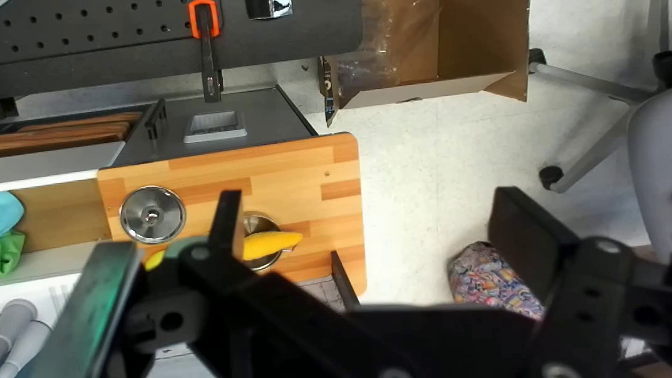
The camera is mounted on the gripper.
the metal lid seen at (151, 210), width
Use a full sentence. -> The span of the metal lid seen at (151, 210) from edge to edge is 0.097 m.
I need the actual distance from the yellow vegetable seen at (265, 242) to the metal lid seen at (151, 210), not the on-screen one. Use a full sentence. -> A string stretched from the yellow vegetable seen at (265, 242) to the metal lid seen at (151, 210) would measure 0.179 m.
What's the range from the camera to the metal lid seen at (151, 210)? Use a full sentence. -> From the viewpoint of this photo, the metal lid seen at (151, 210) is 0.695 m away.
